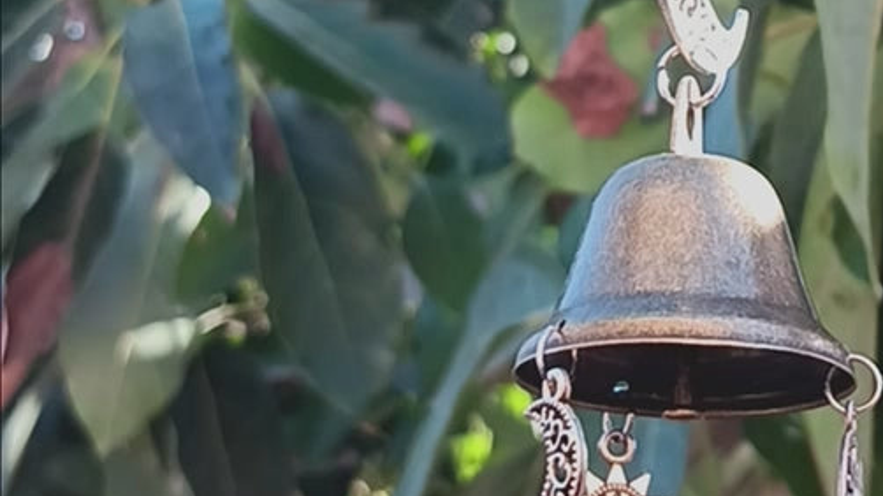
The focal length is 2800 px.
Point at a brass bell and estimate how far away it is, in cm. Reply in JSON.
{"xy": [688, 301], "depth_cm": 39.0}
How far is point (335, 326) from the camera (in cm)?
60.0
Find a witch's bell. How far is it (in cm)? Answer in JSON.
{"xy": [685, 231], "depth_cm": 39.9}
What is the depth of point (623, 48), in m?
0.600
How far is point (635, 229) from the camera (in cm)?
40.3
